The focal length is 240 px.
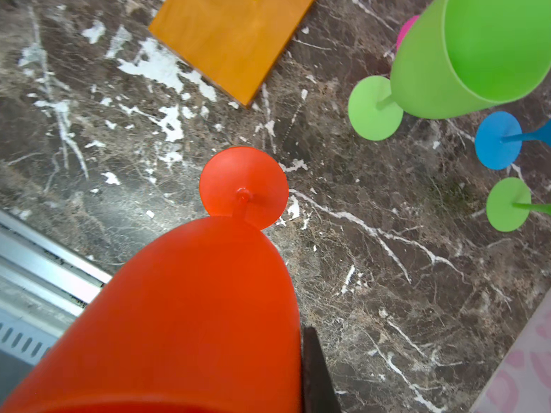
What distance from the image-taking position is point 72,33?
274 mm

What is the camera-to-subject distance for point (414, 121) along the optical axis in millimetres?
298

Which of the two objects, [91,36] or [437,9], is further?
[91,36]

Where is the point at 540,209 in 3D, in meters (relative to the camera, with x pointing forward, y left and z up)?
(0.271, -0.341, -0.004)

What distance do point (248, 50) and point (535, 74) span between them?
24.7 cm

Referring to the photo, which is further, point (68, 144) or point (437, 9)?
point (68, 144)

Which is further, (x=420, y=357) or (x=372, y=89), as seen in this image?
(x=420, y=357)

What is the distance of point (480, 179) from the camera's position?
0.310 metres

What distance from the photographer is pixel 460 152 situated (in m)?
0.305

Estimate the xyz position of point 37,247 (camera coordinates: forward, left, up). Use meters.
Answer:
(0.294, 0.265, -0.043)

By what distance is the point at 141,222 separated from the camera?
296mm

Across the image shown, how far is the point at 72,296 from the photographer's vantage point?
0.301 m

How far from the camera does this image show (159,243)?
0.079 meters

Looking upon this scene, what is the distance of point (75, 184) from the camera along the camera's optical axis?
28.9 cm

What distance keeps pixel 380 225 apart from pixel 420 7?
0.266 m

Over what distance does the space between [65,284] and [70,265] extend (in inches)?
0.86

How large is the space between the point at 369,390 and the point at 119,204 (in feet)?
1.338
